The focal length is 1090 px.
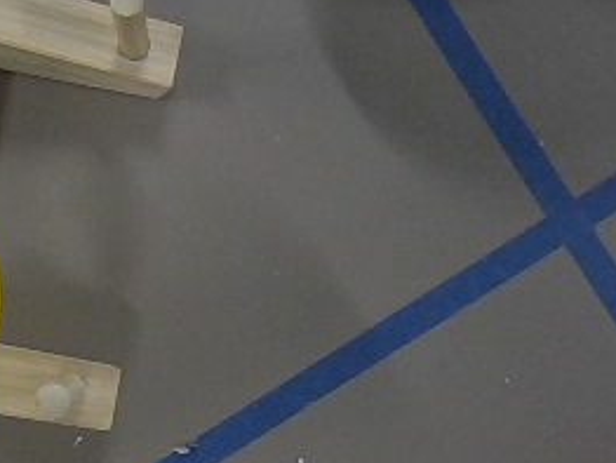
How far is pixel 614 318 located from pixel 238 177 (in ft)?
0.400

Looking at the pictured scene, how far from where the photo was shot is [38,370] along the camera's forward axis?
0.300m

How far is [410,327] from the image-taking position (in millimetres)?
337

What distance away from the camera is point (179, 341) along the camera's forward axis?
1.076ft

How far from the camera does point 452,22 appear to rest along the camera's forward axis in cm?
34.7

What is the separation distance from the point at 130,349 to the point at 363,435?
0.247 feet

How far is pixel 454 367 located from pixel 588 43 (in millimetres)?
108

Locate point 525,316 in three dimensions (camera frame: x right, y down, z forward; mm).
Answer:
(65, 26, 342)

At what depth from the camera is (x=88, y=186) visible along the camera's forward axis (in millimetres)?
329

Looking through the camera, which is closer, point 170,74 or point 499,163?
point 170,74

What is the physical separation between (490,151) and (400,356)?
68 mm

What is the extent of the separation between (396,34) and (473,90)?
2.9 centimetres

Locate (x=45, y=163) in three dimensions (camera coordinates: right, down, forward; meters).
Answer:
(-0.080, -0.021, 0.328)

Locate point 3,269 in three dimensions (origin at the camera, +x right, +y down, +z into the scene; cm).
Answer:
(-9.2, 1.1, 32.3)

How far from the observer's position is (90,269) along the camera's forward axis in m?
0.327

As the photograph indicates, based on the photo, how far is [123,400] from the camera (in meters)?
0.324

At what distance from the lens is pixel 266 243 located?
0.334m

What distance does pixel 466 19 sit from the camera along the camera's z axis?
0.348m

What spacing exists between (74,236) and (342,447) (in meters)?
0.104

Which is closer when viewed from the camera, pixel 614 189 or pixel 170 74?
pixel 170 74
